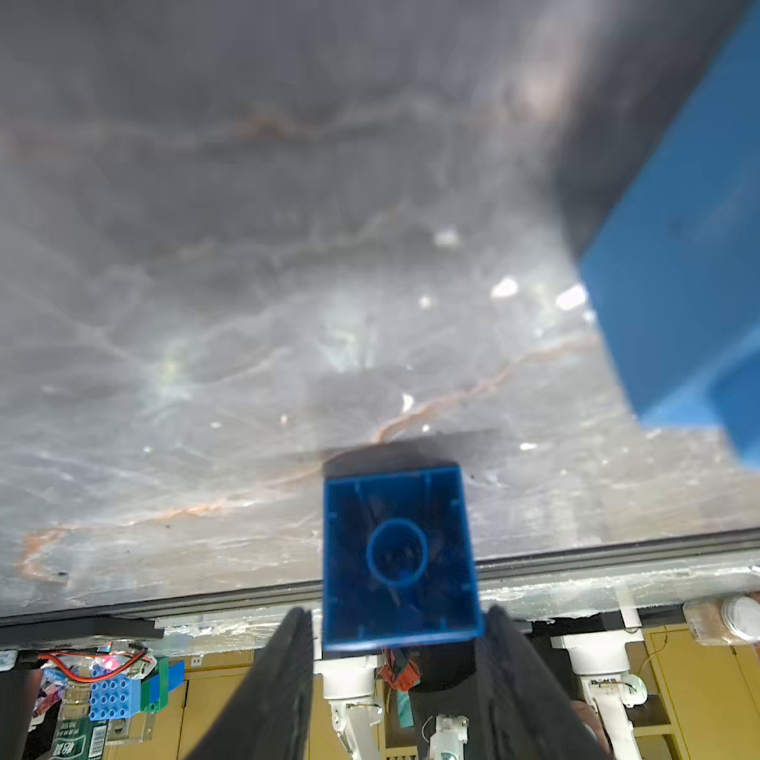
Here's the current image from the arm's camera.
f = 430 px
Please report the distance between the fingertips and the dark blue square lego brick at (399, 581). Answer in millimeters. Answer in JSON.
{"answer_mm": 22}
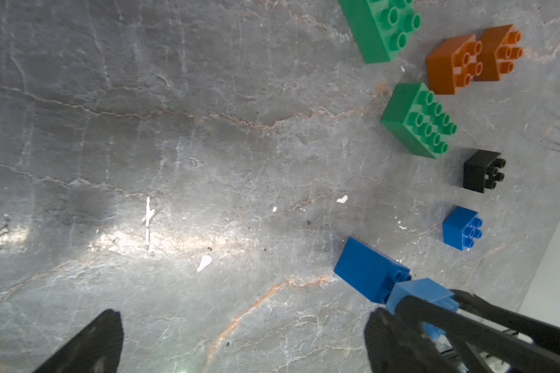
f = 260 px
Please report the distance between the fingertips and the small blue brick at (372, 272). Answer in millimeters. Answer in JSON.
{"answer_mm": 141}
